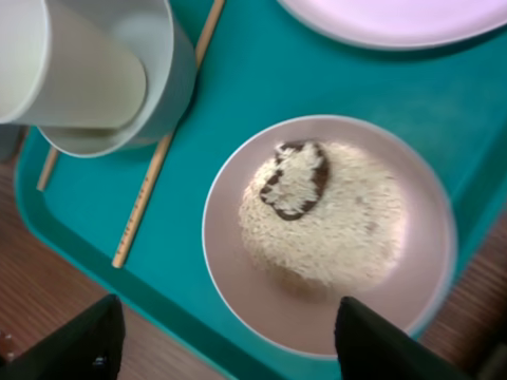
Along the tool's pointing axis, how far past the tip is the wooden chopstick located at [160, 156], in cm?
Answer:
Around 16.0 cm.
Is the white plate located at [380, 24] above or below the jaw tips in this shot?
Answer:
Above.
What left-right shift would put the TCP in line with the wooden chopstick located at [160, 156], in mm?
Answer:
50 mm to the left.
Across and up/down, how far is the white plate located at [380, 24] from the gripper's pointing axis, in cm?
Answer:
8.5 cm to the right; 7.6 cm up.
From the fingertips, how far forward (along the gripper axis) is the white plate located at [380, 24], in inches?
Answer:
Around 5.6 in.
